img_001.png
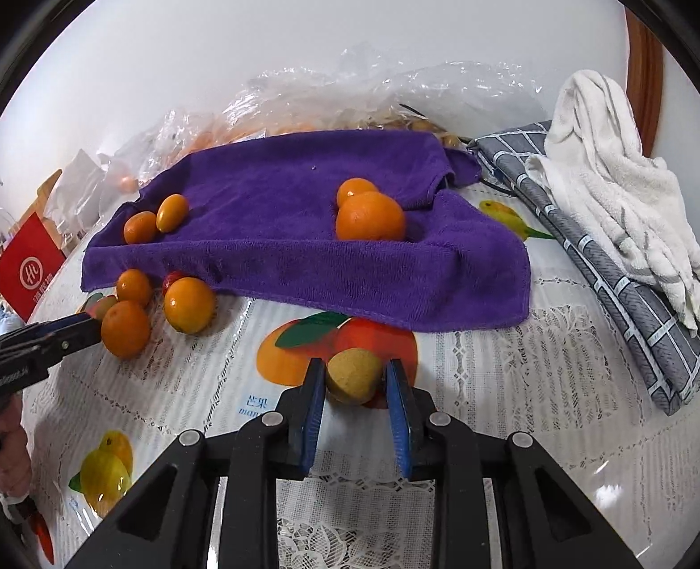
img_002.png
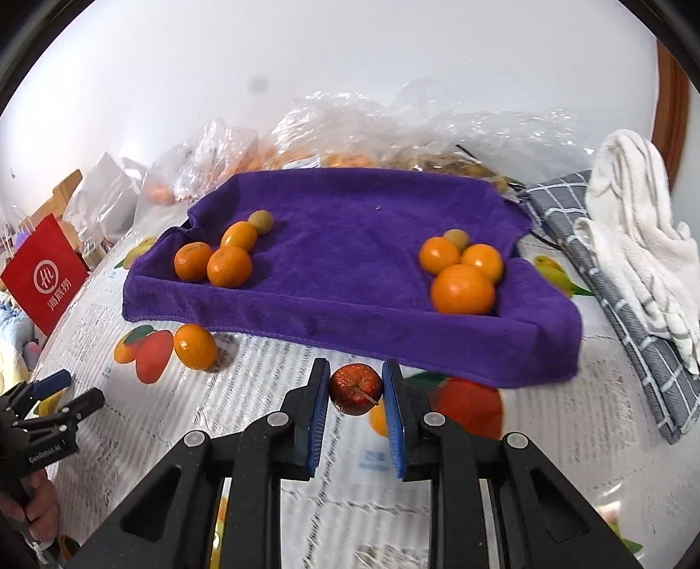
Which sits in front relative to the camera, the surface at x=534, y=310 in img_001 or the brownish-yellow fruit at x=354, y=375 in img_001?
The brownish-yellow fruit at x=354, y=375 in img_001 is nearer.

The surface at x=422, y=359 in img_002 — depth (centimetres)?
Looks like 16.1cm.

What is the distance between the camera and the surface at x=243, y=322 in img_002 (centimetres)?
It's about 18.2cm away.

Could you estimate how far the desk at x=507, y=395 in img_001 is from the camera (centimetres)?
Maybe 10.9cm.

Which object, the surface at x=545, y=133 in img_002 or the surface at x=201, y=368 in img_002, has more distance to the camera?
The surface at x=545, y=133 in img_002 is more distant.

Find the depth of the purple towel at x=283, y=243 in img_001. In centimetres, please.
I'd say 14.0cm.

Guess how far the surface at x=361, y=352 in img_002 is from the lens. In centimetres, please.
It's 17.2cm away.

